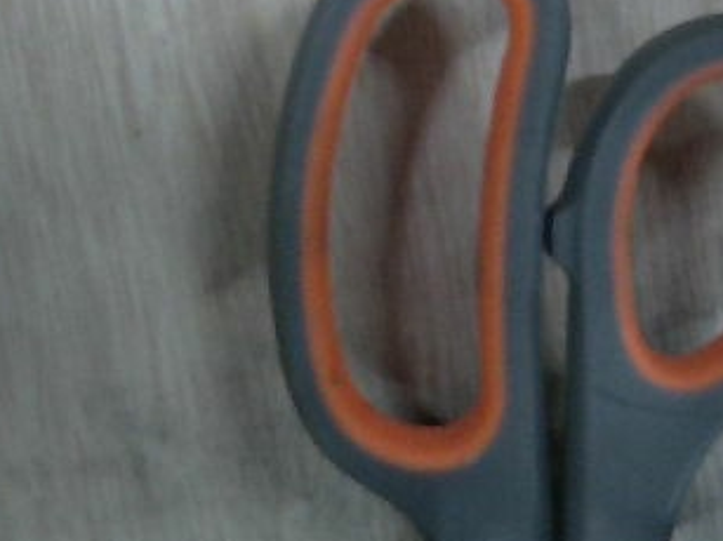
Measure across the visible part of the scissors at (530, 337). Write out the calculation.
Real span ≈ 6.4 cm
Endpoints: (271, 208), (718, 430)
Span in the image = sqrt((718 - 271)^2 + (430 - 208)^2) = 499 px
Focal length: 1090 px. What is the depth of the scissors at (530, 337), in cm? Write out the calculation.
Distance = focal length * real span / span in the image = 1090 * 6.4 / 499 = 14.0 cm
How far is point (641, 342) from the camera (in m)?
0.138
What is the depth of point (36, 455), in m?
0.147
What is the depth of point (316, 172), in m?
0.140
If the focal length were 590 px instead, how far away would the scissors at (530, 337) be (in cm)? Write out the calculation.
Distance = focal length * real span / span in the image = 590 * 6.4 / 499 = 7.6 cm
